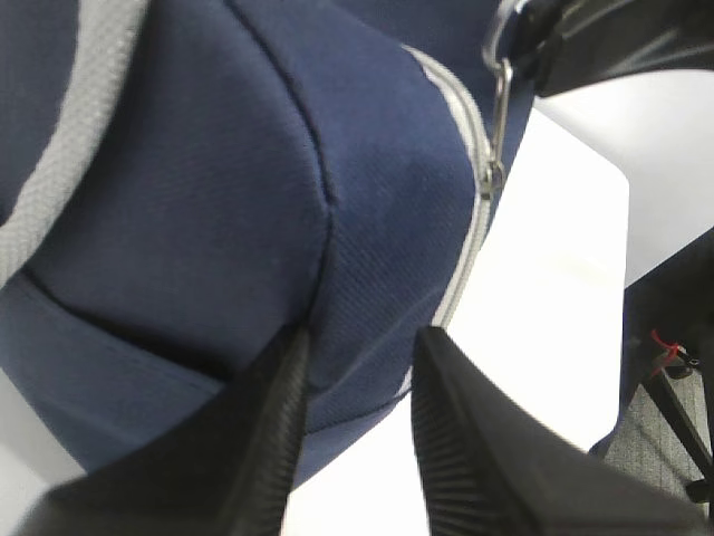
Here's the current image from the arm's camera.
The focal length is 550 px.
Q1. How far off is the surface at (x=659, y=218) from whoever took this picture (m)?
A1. Around 0.756m.

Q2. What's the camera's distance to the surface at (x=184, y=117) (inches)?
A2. Around 4.2in.

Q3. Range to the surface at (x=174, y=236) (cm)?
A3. Around 12.3cm.

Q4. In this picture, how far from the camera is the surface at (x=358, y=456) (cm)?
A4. Around 28.7cm.

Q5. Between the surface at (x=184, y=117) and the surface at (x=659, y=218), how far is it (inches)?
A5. Around 31.0in.

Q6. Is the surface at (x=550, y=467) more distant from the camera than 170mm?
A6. No.

